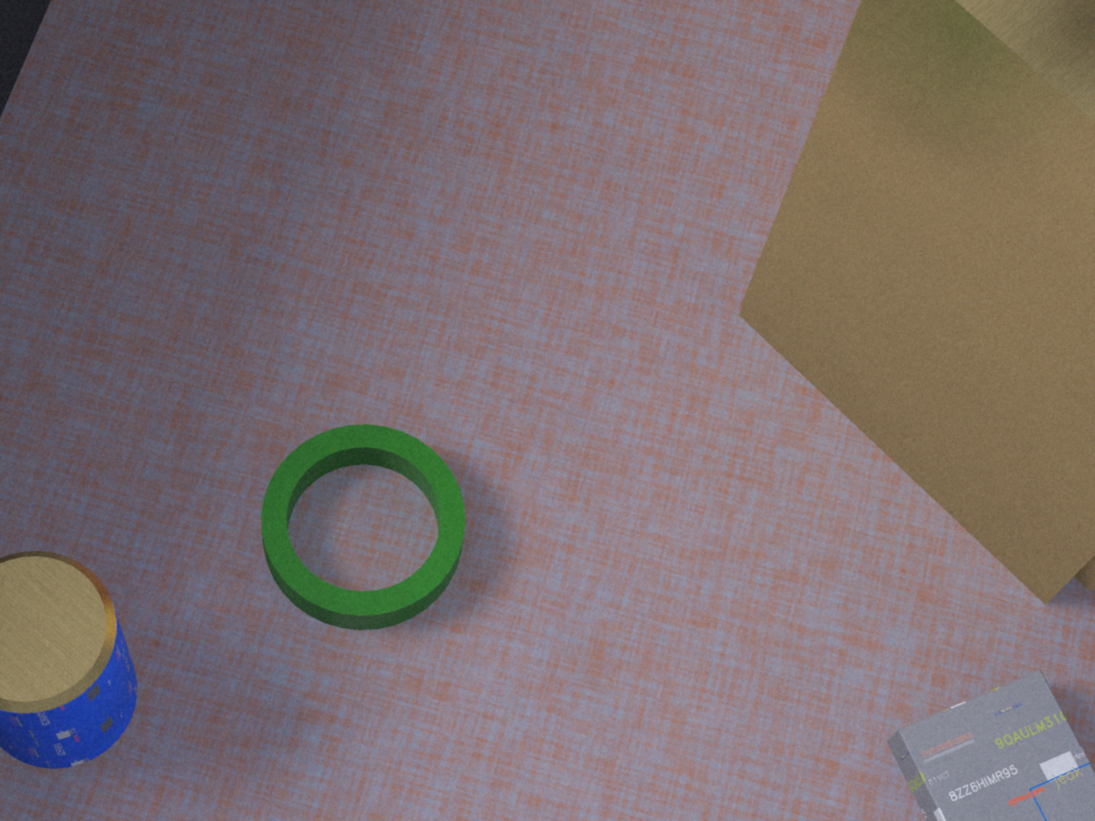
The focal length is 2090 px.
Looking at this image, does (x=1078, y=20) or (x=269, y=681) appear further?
(x=269, y=681)

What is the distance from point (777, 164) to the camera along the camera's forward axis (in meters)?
1.17

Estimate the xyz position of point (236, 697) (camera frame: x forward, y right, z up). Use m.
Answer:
(1.020, -0.151, -0.140)

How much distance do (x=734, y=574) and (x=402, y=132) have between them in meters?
0.31

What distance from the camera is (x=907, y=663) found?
41.64 inches

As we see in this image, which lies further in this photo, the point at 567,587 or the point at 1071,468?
the point at 567,587

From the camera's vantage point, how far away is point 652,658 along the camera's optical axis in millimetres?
1047

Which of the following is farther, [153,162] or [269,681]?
[153,162]

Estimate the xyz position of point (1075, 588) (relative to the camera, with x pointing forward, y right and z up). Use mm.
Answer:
(1082, 273, -92)

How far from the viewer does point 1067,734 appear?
40.32 inches

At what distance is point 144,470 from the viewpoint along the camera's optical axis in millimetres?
1062

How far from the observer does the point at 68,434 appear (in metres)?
1.07

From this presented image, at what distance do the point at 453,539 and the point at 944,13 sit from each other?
0.37 metres

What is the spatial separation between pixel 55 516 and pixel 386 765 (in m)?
0.21

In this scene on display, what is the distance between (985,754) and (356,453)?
0.34m

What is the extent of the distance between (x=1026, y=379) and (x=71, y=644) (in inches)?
17.39

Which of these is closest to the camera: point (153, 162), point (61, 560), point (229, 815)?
point (61, 560)

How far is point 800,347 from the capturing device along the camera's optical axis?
1.10m

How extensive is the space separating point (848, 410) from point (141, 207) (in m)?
0.39

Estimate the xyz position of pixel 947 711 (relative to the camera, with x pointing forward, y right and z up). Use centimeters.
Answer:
(102.3, 19.6, -14.7)

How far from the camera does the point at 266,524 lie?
103.1 centimetres

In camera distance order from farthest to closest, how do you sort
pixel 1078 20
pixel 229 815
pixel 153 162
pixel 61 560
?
pixel 153 162, pixel 229 815, pixel 61 560, pixel 1078 20

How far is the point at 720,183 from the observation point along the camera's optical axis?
1.16 metres
